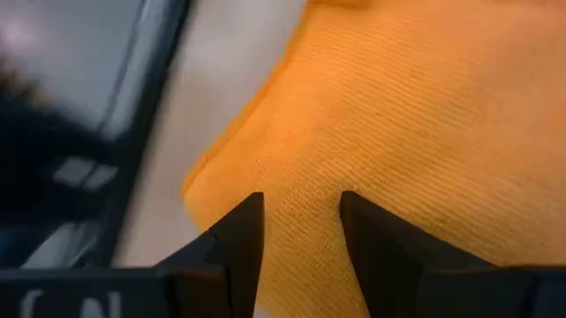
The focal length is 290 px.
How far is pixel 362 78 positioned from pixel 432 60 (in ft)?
0.081

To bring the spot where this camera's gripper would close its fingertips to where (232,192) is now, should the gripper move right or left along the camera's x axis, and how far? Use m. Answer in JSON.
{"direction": "left", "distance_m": 0.031}

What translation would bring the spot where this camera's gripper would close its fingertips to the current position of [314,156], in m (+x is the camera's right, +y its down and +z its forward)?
(0.001, -0.019, 0.000)

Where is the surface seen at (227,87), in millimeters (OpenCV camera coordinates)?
(-23, -29, 116)

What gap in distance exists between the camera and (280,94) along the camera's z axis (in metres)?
0.120

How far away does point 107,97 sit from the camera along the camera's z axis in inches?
6.29

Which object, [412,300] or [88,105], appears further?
[88,105]

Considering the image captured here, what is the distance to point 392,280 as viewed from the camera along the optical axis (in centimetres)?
7.2

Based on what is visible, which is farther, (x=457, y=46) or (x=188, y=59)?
(x=188, y=59)

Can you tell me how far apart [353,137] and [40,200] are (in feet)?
0.612

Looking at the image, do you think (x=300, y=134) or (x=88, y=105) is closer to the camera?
(x=300, y=134)

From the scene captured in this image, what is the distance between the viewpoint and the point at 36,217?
0.555ft

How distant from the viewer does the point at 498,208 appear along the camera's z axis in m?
0.084

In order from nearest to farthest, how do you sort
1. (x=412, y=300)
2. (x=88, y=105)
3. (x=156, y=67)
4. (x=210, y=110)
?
(x=412, y=300)
(x=210, y=110)
(x=156, y=67)
(x=88, y=105)

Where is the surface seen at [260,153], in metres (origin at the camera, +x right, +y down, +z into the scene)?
(-0.009, -0.002, 0.116)

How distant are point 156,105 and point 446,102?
0.122m

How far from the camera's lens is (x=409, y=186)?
96 mm

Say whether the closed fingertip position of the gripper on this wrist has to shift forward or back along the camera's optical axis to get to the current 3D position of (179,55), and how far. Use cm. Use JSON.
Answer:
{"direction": "forward", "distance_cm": 2.4}

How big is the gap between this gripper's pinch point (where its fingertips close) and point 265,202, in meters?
0.018

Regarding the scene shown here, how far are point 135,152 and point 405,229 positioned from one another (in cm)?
12.3

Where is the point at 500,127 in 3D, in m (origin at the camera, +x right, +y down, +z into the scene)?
(0.068, -0.010, 0.090)

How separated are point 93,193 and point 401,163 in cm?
15.2

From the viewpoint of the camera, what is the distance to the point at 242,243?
70mm

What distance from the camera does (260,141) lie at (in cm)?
11.8

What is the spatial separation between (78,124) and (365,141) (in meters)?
0.166

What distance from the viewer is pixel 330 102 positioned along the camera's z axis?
113 millimetres

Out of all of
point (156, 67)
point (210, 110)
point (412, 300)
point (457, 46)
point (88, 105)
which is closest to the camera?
point (412, 300)
